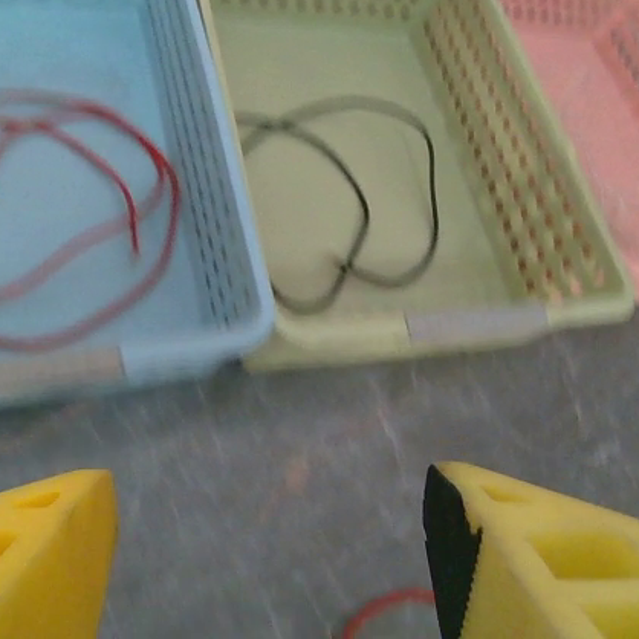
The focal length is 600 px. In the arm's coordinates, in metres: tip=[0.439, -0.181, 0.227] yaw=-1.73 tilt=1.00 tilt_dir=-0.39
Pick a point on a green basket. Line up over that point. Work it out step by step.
Green basket: pixel (323, 8)
Where the gripper would land: (120, 566)
Gap right in the picture ≈ 0.104 m
Gap up in the picture ≈ 0.378 m
Picture right, in the arm's axes = (cos(yaw), sin(yaw)) = (cos(-1.73), sin(-1.73)) = (-0.159, -0.987)
Picture up, in the arm's axes = (-sin(yaw), cos(yaw)) = (0.987, -0.159)
Move = gap right · picture right + gap up · picture up = 0.104 · (-0.159, -0.987) + 0.378 · (0.987, -0.159) = (0.357, -0.163) m
Goal = tip + move = (0.439, -0.181) + (0.357, -0.163) = (0.796, -0.344) m
Length of the move = √(0.357² + (-0.163)²) = 0.392 m
Lined up to begin with (within 0.02 m)? 0.392 ≥ 0.02, so no
